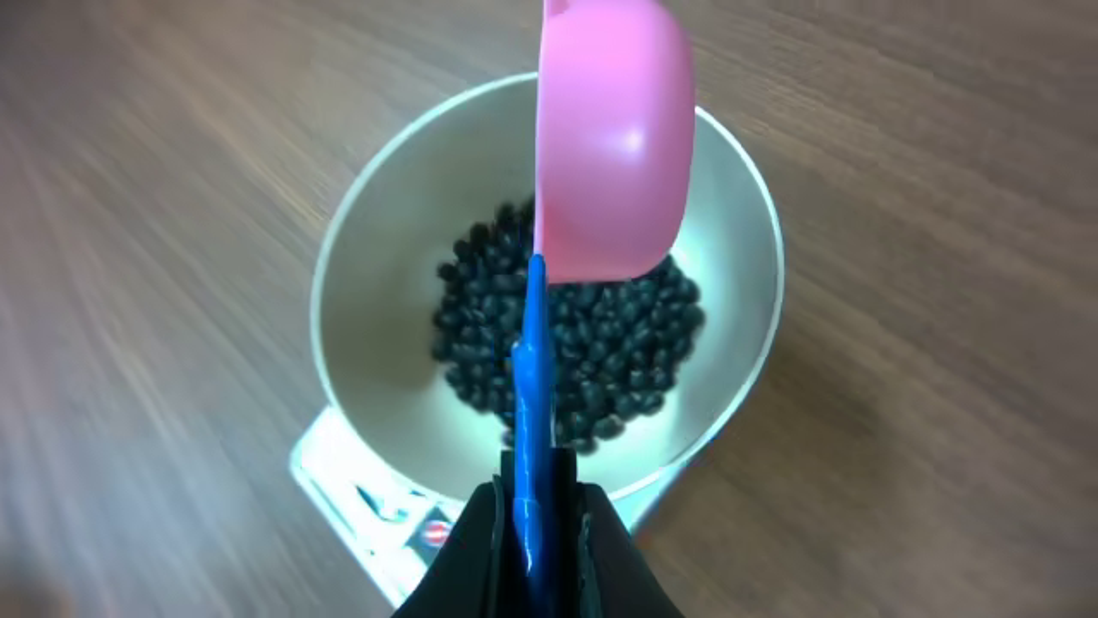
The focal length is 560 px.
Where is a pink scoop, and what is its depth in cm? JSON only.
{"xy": [615, 71], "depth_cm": 11.6}
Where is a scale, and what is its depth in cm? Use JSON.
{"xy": [390, 524], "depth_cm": 26.1}
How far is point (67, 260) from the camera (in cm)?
41.1
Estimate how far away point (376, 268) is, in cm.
23.7
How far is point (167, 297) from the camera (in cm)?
37.2
